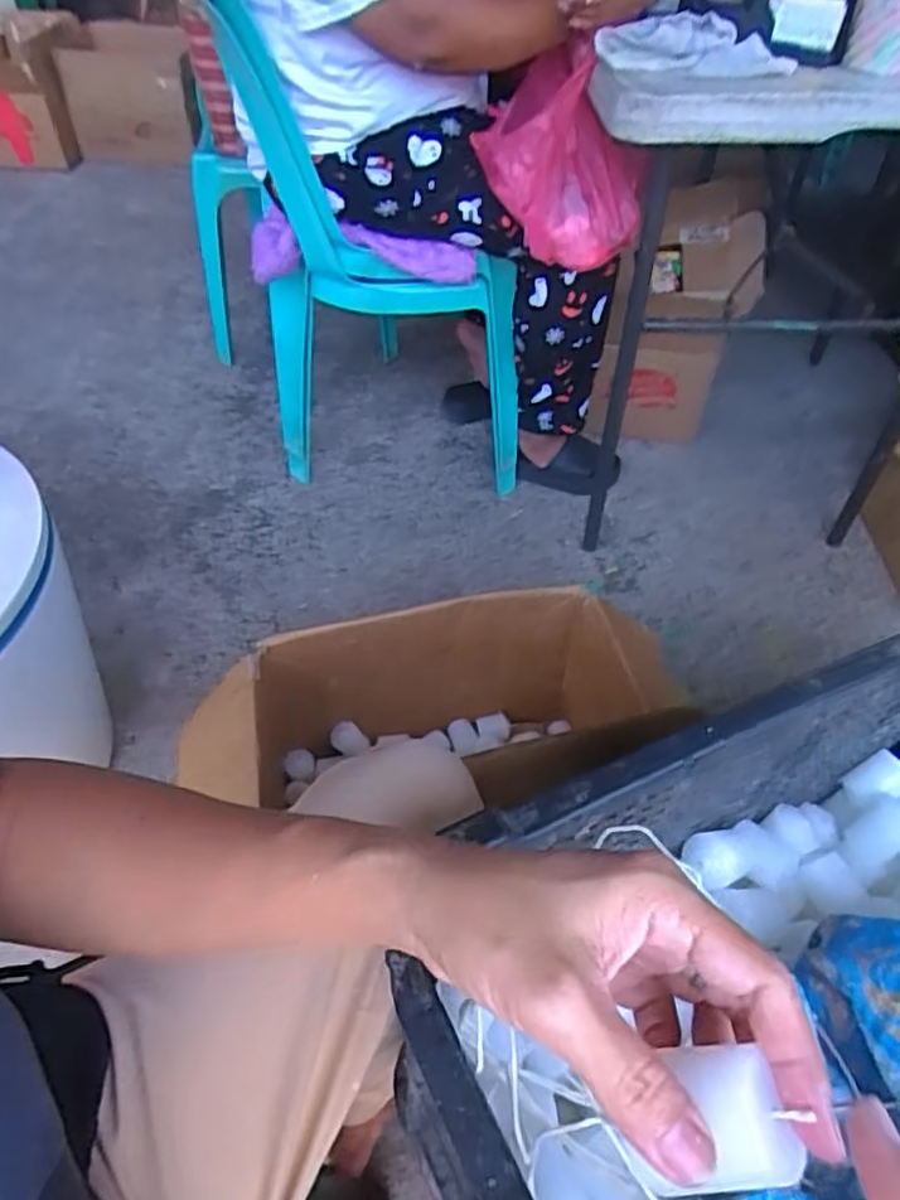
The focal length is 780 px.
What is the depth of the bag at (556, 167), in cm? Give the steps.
Edge pixels: (531, 62), (611, 260)
Real size ≈ 26.1 cm
Size in pixels = √((611 - 531)² + (260 - 62)²) = 214 px
Depth = focal length × real size / size in pixels = 780 × 26.1 / 214 = 95.1 cm
